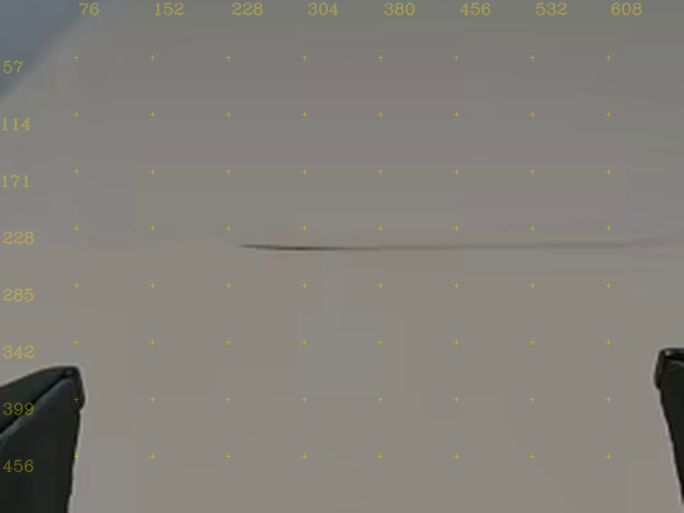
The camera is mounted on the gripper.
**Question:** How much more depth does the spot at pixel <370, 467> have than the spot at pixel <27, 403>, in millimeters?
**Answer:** ~203 mm

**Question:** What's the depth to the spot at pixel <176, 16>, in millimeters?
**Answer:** ~891 mm

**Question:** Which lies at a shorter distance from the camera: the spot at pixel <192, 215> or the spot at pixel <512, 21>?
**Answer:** The spot at pixel <192, 215>

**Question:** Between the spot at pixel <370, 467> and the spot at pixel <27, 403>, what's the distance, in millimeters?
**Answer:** ~214 mm

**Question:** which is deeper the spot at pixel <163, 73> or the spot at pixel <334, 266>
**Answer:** The spot at pixel <163, 73>

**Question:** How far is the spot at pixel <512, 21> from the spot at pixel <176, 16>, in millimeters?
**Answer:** ~285 mm

